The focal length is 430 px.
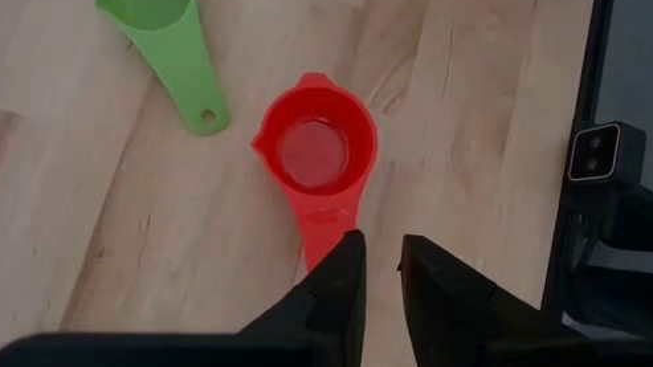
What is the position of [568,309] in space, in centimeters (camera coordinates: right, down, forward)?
(20.6, 10.7, 35.1)

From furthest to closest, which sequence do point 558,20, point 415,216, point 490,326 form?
point 558,20 > point 415,216 > point 490,326

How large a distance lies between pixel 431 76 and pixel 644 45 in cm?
157.8

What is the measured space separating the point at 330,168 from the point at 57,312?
20.3 cm

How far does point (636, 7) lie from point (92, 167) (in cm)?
184.3

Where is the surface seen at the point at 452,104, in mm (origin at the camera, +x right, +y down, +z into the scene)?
(103, -65, 345)

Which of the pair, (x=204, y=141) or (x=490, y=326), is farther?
(x=204, y=141)

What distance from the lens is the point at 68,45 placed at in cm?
30.8

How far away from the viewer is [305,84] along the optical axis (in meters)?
0.280

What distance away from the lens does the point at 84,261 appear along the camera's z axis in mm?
292

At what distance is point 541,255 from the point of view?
13.36 inches

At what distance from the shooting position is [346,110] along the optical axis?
294 mm

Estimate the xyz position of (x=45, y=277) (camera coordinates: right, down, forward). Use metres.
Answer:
(-0.182, 0.061, 0.288)

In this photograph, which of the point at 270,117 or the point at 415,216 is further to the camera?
the point at 415,216

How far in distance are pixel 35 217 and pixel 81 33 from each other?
131 mm

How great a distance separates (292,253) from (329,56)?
15.4 centimetres

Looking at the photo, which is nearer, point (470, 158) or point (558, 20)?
point (470, 158)

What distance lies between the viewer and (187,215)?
305mm

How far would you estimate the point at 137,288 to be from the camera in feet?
0.968

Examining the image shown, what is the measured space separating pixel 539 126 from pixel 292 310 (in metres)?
0.350

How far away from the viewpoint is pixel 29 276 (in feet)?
0.941

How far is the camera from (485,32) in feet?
1.175

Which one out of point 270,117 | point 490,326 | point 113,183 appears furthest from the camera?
point 113,183
